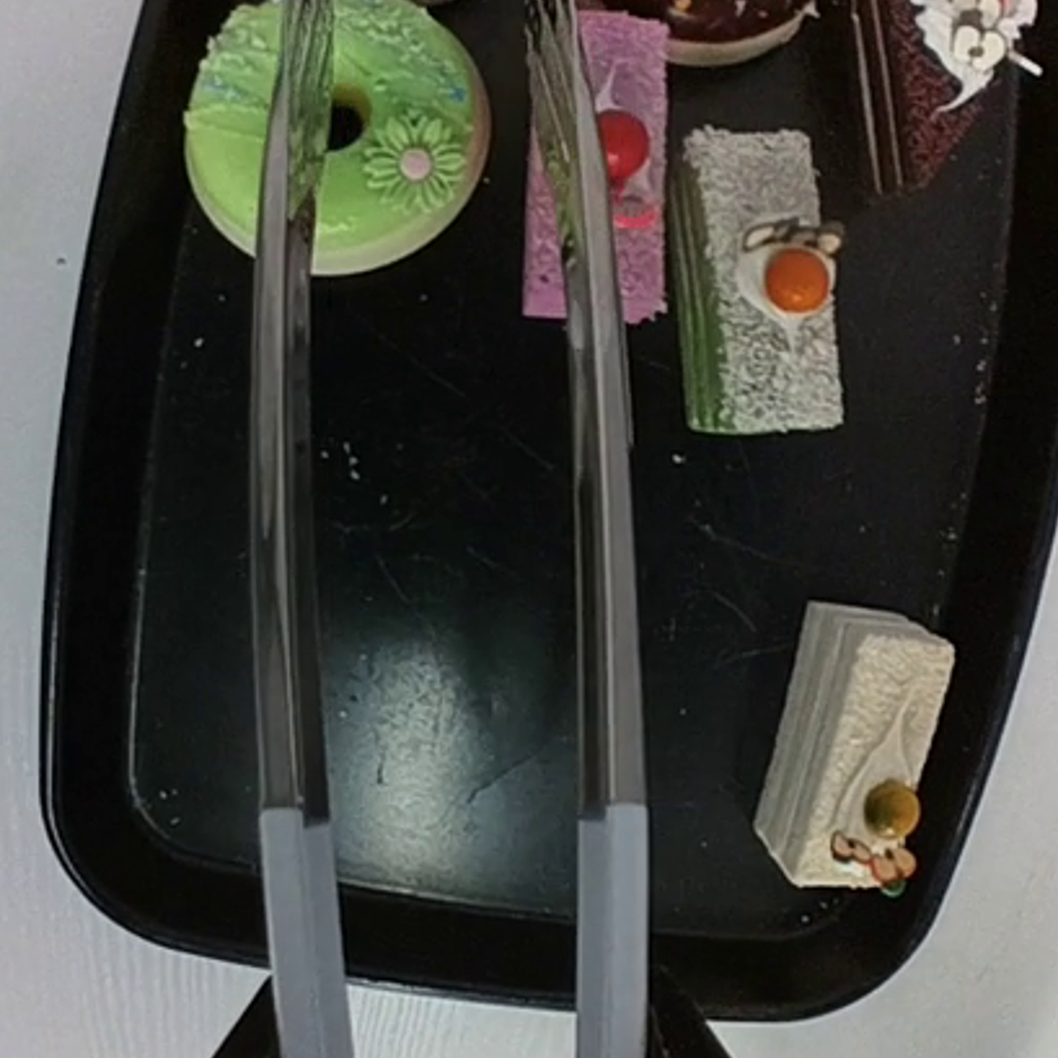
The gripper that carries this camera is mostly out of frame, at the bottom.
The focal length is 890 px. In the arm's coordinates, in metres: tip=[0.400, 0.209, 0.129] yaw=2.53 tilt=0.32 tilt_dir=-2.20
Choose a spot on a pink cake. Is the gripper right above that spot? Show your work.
Pink cake: pixel (624, 47)
Spot straight below the gripper: (467, 695)
Error right in the image ~ 0.035 m
Error up in the image ~ 0.147 m
Image right, in the arm's axes = (cos(yaw), sin(yaw)) = (cos(2.53), sin(2.53)) = (-0.819, 0.574)
Image up, in the arm's axes = (-sin(yaw), cos(yaw)) = (-0.574, -0.819)
Move = error right * image right + error up * image up = 0.035 * (-0.819, 0.574) + 0.147 * (-0.574, -0.819) = (-0.113, -0.100) m
Target = tip + move = (0.400, 0.209) + (-0.113, -0.100) = (0.287, 0.109) m
Length of the move = sqrt((-0.113)**2 + (-0.100)**2) = 0.151 m
Lined up (within 0.02 m)? 0.151 >= 0.02, so no
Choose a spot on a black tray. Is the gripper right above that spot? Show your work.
Black tray: pixel (917, 508)
Spot straight below the gripper: (467, 695)
Error right in the image ~ 0.119 m
Error up in the image ~ 0.046 m
Image right, in the arm's axes = (cos(yaw), sin(yaw)) = (cos(2.53), sin(2.53)) = (-0.819, 0.574)
Image up, in the arm's axes = (-sin(yaw), cos(yaw)) = (-0.574, -0.819)
Move = error right * image right + error up * image up = 0.119 * (-0.819, 0.574) + 0.046 * (-0.574, -0.819) = (-0.124, 0.031) m
Target = tip + move = (0.400, 0.209) + (-0.124, 0.031) = (0.276, 0.240) m
Length of the move = sqrt((-0.124)**2 + 0.031**2) = 0.128 m
Lined up (within 0.02 m)? 0.128 >= 0.02, so no
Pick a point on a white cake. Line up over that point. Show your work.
White cake: pixel (836, 818)
Spot straight below the gripper: (467, 695)
Error right in the image ~ 0.087 m
Error up in the image ~ -0.025 m
Image right, in the arm's axes = (cos(yaw), sin(yaw)) = (cos(2.53), sin(2.53)) = (-0.819, 0.574)
Image up, in the arm's axes = (-sin(yaw), cos(yaw)) = (-0.574, -0.819)
Move = error right * image right + error up * image up = 0.087 * (-0.819, 0.574) + (-0.025) * (-0.574, -0.819) = (-0.057, 0.070) m
Target = tip + move = (0.400, 0.209) + (-0.057, 0.070) = (0.343, 0.279) m
Length of the move = sqrt((-0.057)**2 + 0.070**2) = 0.090 m
Lined up before the move (within 0.02 m)? 0.090 >= 0.02, so no
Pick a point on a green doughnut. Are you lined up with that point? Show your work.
Green doughnut: pixel (394, 190)
Spot straight below the gripper: (467, 695)
Error right in the image ~ -0.012 m
Error up in the image ~ 0.115 m
Image right, in the arm's axes = (cos(yaw), sin(yaw)) = (cos(2.53), sin(2.53)) = (-0.819, 0.574)
Image up, in the arm's axes = (-sin(yaw), cos(yaw)) = (-0.574, -0.819)
Move = error right * image right + error up * image up = -0.012 * (-0.819, 0.574) + 0.115 * (-0.574, -0.819) = (-0.056, -0.101) m
Target = tip + move = (0.400, 0.209) + (-0.056, -0.101) = (0.344, 0.108) m
Length of the move = sqrt((-0.056)**2 + (-0.101)**2) = 0.115 m
Lined up (within 0.02 m)? 0.115 >= 0.02, so no
